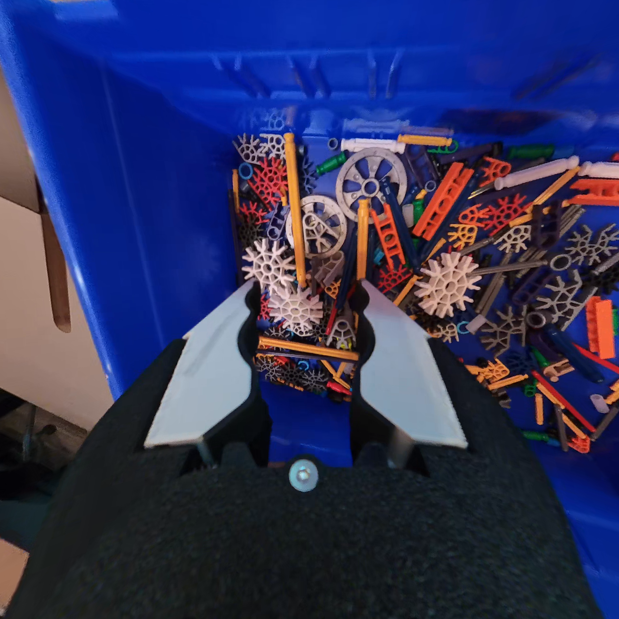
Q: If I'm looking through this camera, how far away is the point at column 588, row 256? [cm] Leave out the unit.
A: 13.8
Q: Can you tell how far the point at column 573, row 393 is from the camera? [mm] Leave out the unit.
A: 173
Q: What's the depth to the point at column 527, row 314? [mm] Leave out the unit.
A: 152
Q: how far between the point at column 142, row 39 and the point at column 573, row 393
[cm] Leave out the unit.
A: 27.7
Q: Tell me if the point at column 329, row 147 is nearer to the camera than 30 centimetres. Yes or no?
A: Yes.
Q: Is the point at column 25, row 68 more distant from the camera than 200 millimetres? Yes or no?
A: No.
